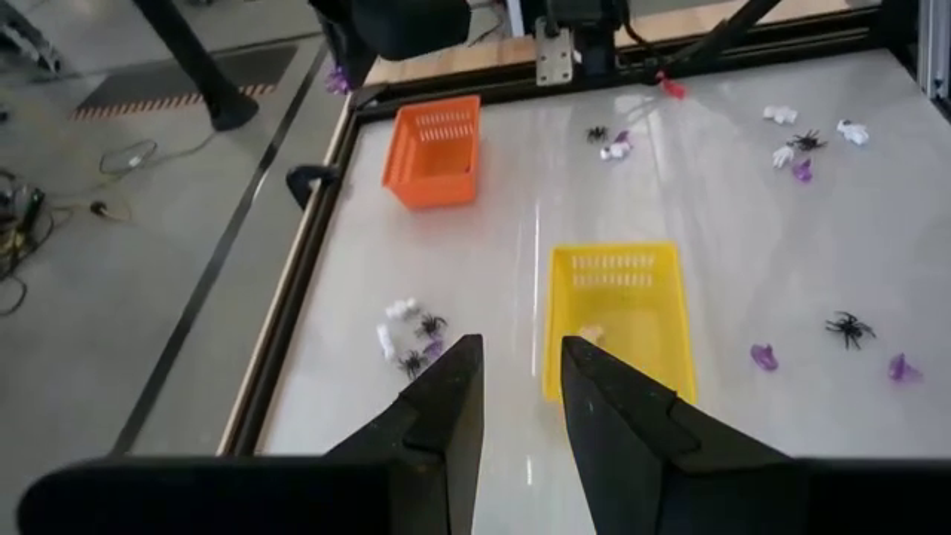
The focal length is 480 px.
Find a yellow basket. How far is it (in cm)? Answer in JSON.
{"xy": [615, 289], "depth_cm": 47.3}
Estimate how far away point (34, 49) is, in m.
3.523
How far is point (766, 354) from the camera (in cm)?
41.1
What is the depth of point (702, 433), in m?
0.064
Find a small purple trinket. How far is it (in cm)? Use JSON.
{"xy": [761, 351], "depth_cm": 41.2}
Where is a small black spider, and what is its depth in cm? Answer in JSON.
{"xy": [431, 326], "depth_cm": 49.8}
